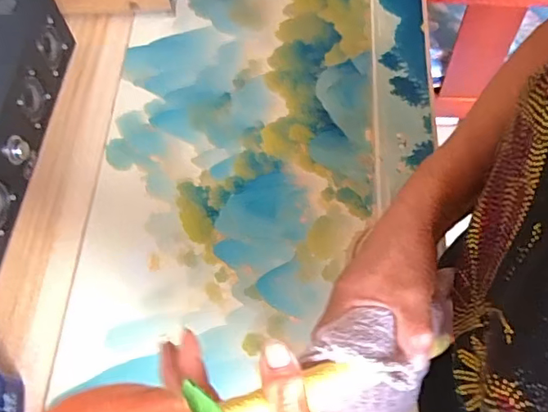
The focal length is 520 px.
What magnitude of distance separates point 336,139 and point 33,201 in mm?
361

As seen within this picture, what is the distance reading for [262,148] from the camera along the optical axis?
0.625 metres

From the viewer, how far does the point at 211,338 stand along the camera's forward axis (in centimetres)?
52.1

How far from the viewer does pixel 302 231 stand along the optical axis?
22.48 inches

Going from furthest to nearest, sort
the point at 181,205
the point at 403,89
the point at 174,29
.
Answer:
the point at 174,29 > the point at 403,89 > the point at 181,205

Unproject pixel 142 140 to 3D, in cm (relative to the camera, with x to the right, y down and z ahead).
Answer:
(-15.7, -7.8, 64.3)

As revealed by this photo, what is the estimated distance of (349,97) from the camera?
660mm

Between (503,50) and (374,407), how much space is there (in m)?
1.063

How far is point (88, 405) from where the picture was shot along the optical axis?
22.9cm

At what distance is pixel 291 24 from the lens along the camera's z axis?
720mm

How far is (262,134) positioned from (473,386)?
404mm

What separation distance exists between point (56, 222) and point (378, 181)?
368 millimetres

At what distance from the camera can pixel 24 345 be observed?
0.536 meters

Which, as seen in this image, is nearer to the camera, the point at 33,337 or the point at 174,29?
the point at 33,337

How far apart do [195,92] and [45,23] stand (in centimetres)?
19.5

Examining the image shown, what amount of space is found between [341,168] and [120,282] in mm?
277

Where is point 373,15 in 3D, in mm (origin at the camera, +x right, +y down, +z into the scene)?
(137, -260, 725)

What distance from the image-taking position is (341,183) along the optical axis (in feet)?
1.966

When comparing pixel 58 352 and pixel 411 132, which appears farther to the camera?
pixel 411 132

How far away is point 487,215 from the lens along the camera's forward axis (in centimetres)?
32.3

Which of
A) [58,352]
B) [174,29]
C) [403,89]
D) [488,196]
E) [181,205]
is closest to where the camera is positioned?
[488,196]

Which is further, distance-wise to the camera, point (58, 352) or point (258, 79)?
point (258, 79)

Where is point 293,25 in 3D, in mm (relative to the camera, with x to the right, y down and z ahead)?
(27, -242, 719)
